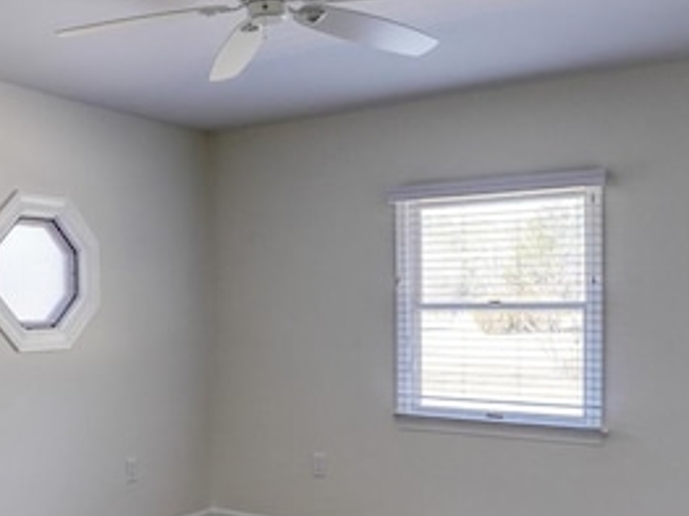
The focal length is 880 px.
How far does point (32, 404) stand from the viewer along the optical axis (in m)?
3.95

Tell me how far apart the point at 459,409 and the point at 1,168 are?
2518 mm

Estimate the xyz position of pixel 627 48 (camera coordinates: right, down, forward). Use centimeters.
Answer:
(110, -83, 392)

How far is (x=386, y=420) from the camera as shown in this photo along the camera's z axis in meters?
4.69

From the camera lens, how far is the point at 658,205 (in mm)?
4174

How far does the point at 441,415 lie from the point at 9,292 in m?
2.23

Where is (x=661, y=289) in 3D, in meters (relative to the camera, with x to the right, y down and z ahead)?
(1.33, 0.15, 4.15)

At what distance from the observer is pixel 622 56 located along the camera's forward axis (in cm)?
404

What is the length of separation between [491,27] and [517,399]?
5.93 ft

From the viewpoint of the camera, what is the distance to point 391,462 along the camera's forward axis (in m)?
4.66

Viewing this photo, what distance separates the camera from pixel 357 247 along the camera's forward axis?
4801 millimetres

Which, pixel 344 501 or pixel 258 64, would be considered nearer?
pixel 258 64

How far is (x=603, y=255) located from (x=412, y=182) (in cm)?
97

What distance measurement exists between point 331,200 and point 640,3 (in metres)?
1.94

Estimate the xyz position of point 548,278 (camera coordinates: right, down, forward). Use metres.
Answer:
(0.92, 0.11, 4.38)

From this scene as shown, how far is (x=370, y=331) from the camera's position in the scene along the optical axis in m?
4.75

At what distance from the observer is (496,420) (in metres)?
4.44

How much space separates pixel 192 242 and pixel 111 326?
2.75 ft

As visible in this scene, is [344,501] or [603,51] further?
[344,501]

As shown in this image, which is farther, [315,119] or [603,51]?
[315,119]

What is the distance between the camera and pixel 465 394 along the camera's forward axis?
14.9 feet
